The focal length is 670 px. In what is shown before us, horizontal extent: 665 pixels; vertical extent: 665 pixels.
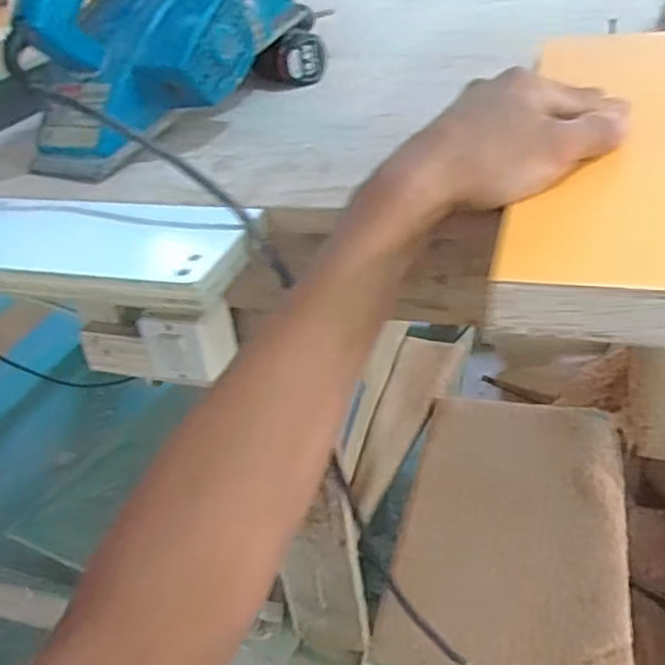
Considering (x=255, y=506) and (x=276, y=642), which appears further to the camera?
(x=276, y=642)

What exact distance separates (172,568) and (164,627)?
23mm

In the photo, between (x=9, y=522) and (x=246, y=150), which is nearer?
(x=246, y=150)

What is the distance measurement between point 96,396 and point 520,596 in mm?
1155

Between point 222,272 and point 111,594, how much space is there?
15.8 cm

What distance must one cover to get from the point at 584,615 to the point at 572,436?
274mm

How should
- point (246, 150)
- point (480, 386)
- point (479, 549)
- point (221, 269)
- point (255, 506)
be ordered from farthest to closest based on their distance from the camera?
1. point (480, 386)
2. point (479, 549)
3. point (246, 150)
4. point (221, 269)
5. point (255, 506)

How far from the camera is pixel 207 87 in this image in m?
0.451

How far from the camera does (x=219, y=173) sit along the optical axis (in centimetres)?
43.8

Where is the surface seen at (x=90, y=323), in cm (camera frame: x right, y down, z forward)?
(-21.0, -0.9, 58.3)

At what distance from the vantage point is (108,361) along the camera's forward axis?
0.604 metres

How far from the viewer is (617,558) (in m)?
0.814

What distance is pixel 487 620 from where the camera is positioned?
0.796 m

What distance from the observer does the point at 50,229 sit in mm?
459

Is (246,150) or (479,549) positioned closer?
(246,150)

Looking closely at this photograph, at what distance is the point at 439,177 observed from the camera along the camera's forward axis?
305 mm

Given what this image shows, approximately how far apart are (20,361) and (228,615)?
4.309 feet

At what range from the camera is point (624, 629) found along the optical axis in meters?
0.756

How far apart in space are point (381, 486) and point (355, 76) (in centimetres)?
61.1

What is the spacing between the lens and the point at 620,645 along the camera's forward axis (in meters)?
0.744

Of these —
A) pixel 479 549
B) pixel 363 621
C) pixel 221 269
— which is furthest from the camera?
pixel 479 549

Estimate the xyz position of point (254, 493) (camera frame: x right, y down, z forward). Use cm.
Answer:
(-3.4, 6.9, 29.4)

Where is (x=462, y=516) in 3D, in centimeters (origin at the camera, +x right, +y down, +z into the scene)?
(17.6, 24.7, 91.6)
